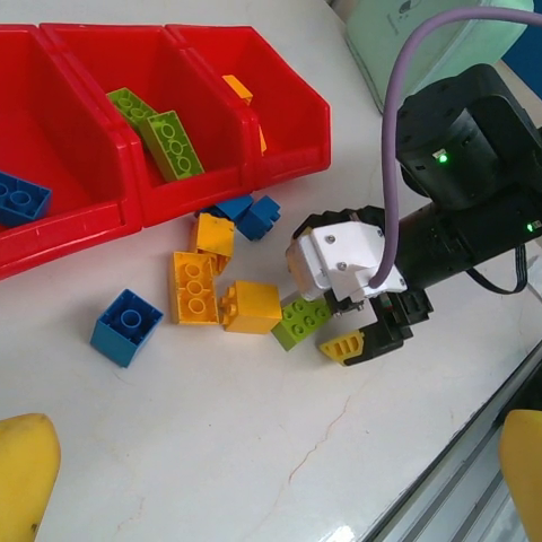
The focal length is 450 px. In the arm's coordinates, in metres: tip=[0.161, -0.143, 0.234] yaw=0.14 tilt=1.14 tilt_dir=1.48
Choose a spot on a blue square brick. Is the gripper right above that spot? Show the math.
Blue square brick: at (125, 328)
Spot straight below the gripper: (109, 538)
Error right in the picture ≈ -0.019 m (measured in the arm's xy plane; from this camera angle, the point appears right of the landing spot)
Error up in the picture ≈ 0.117 m
Picture right, in the arm's axes = (cos(yaw), sin(yaw)) = (cos(0.14), sin(0.14)) = (0.990, 0.140)
Picture up, in the arm's axes = (-sin(yaw), cos(yaw)) = (-0.140, 0.990)
Move = error right · picture right + error up · picture up = -0.019 · (0.990, 0.140) + 0.117 · (-0.140, 0.990) = (-0.035, 0.113) m
New position = tip + move = (0.161, -0.143) + (-0.035, 0.113) = (0.126, -0.030) m
Distance to move = √((-0.035)² + 0.113²) = 0.118 m
Lined up (within 0.02 m)? 0.118 ≥ 0.02, so no
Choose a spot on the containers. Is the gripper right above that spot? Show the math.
Containers: at (33, 243)
Spot straight below the gripper: (109, 538)
Error right in the picture ≈ -0.088 m
Error up in the picture ≈ 0.158 m
Picture right, in the arm's axes = (cos(yaw), sin(yaw)) = (cos(0.14), sin(0.14)) = (0.990, 0.140)
Picture up, in the arm's axes = (-sin(yaw), cos(yaw)) = (-0.140, 0.990)
Move = error right · picture right + error up · picture up = -0.088 · (0.990, 0.140) + 0.158 · (-0.140, 0.990) = (-0.109, 0.144) m
New position = tip + move = (0.161, -0.143) + (-0.109, 0.144) = (0.052, 0.001) m
Distance to move = √((-0.109)² + 0.144²) = 0.181 m
Lined up (within 0.02 m)? 0.181 ≥ 0.02, so no
